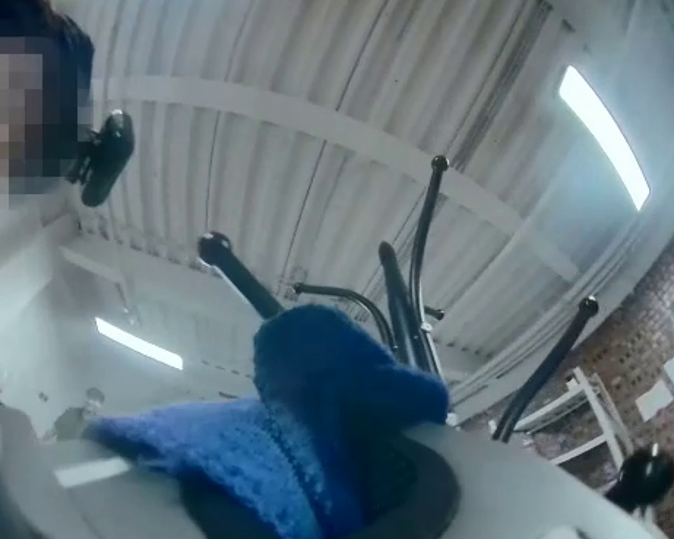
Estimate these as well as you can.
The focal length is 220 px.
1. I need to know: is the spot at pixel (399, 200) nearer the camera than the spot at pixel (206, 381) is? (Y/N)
Y
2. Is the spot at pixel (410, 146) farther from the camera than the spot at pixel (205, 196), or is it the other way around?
The spot at pixel (205, 196) sits farther back.
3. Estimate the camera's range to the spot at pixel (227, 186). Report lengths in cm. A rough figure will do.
Estimated at 154 centimeters.
